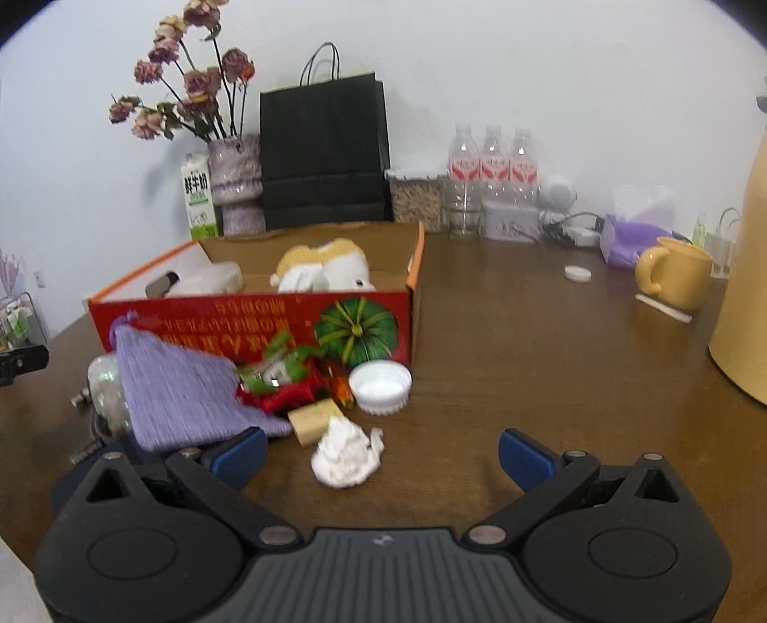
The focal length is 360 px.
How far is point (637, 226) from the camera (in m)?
0.467
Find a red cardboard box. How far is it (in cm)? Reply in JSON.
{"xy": [249, 317], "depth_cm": 25.2}
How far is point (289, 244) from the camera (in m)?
0.456
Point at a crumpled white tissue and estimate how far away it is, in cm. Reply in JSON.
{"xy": [345, 453], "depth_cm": 18.8}
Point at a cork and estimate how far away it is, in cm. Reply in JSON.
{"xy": [314, 417], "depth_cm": 21.6}
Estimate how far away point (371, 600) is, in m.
0.041
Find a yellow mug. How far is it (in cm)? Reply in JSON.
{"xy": [676, 276], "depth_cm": 34.9}
